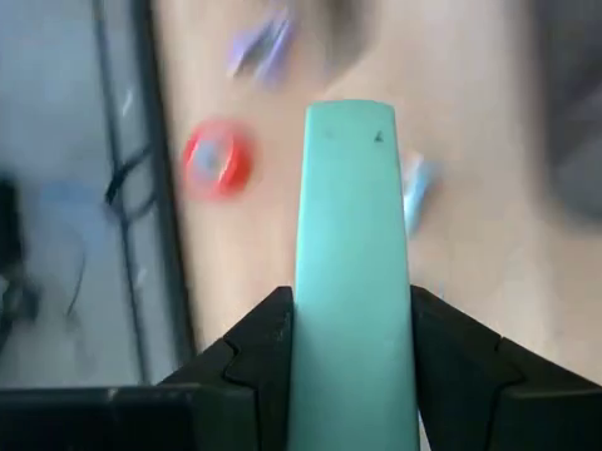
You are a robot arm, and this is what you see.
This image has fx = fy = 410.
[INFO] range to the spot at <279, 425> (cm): 7.8
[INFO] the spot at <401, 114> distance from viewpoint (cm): 29.8
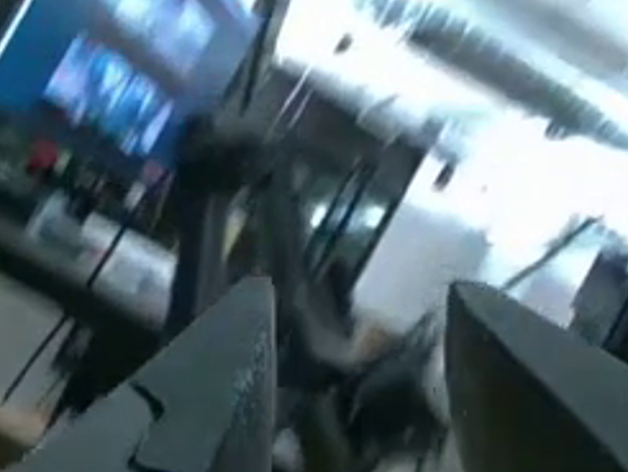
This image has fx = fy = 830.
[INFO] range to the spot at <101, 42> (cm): 120.5
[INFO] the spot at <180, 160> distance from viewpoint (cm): 83.7
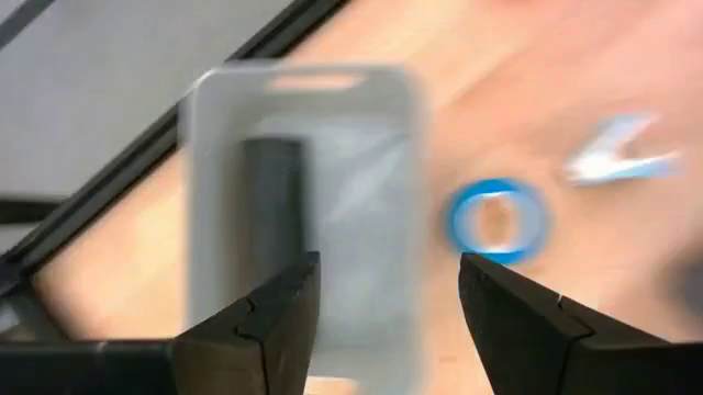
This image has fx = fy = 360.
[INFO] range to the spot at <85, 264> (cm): 29.4
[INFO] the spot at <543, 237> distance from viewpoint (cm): 27.0
